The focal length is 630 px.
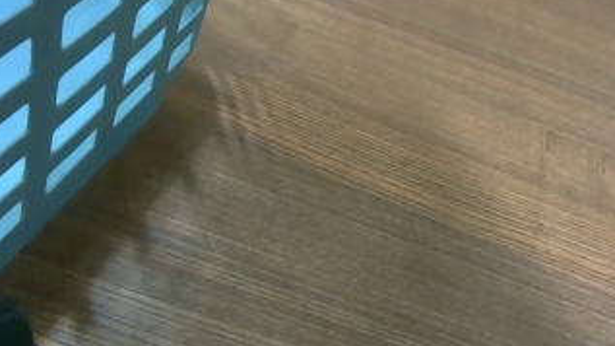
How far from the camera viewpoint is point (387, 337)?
0.26 m

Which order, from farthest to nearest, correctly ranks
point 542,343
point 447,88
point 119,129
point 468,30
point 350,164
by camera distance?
point 468,30 → point 447,88 → point 350,164 → point 542,343 → point 119,129

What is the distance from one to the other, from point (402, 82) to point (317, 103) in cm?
6.0

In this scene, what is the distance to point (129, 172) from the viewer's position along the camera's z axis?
0.28 metres

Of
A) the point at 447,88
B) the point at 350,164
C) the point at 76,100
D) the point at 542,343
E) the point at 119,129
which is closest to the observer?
the point at 76,100

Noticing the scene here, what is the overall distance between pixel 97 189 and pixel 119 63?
3.45 inches

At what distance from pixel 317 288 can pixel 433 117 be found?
133 millimetres

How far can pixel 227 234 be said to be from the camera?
272 mm

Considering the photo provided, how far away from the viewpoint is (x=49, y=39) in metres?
0.15

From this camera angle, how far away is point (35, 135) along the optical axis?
0.17m

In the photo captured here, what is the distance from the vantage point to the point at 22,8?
0.13 m

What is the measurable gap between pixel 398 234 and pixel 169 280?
0.340ft

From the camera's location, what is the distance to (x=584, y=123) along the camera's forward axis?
1.246ft

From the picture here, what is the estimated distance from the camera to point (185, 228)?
269mm

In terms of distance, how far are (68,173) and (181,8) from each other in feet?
0.23

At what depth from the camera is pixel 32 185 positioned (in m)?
0.19

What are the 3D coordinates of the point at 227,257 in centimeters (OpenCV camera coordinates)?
(-3.2, 3.4, 26.6)

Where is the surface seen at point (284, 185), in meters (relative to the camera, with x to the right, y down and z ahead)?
(-0.010, 0.005, 0.295)

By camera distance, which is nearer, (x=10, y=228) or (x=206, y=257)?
(x=10, y=228)

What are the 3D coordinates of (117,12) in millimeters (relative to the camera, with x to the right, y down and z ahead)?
(-52, -44, 174)

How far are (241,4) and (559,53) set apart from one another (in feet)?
0.73

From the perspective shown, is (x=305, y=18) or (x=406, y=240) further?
(x=305, y=18)

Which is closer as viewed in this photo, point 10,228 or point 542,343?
point 10,228
